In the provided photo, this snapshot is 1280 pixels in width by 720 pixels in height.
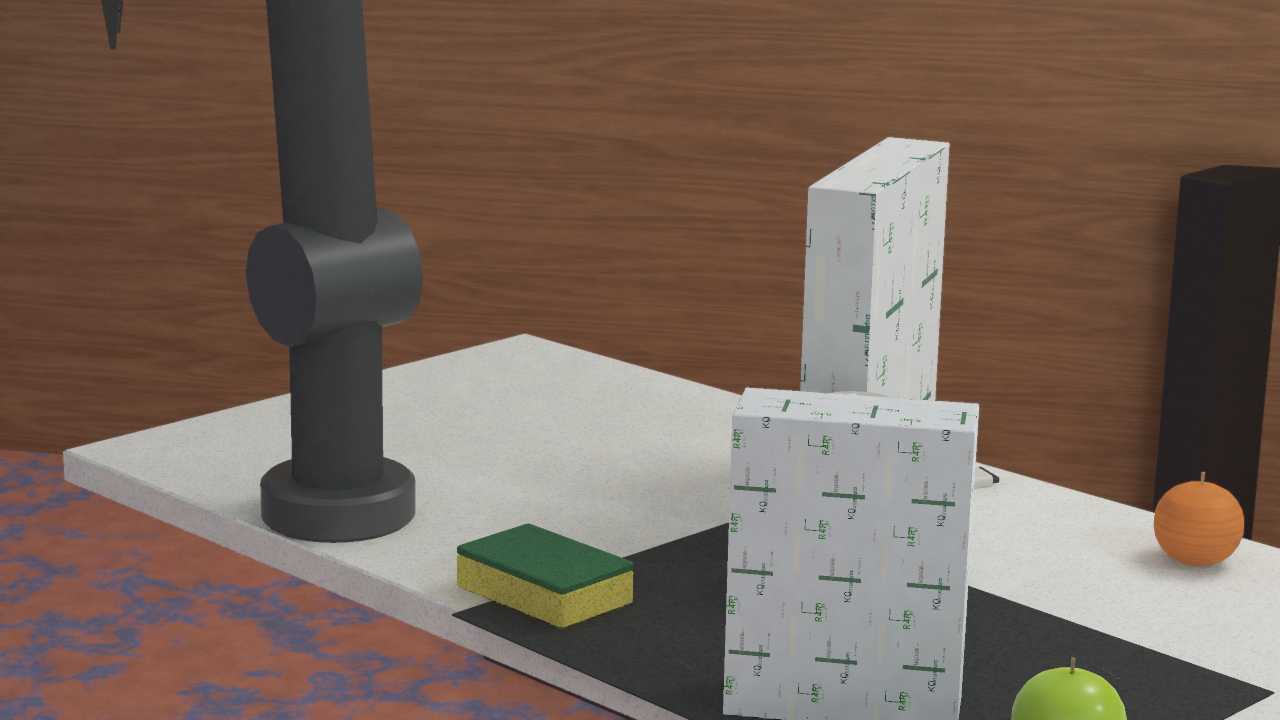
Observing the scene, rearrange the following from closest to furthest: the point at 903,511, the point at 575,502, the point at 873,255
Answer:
the point at 903,511, the point at 873,255, the point at 575,502

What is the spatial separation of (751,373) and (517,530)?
2.68 meters

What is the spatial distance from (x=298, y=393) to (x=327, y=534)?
0.360ft

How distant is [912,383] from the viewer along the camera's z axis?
1.93 meters

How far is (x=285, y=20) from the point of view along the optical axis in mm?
1768

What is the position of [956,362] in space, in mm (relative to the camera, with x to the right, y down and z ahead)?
(572, 5, 4362)

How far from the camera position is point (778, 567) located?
151.5 cm

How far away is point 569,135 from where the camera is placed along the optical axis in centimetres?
437.3

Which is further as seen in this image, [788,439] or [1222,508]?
[1222,508]

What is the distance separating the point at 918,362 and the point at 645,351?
2.53 m

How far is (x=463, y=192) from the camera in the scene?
4437 millimetres

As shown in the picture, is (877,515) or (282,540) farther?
(282,540)

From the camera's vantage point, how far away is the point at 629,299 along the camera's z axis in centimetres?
443.8

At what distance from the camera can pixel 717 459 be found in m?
2.05

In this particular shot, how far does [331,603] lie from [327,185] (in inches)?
90.66

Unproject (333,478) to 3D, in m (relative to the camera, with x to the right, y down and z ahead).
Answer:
(-0.235, 0.091, 1.848)

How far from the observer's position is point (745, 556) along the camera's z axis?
1517 millimetres
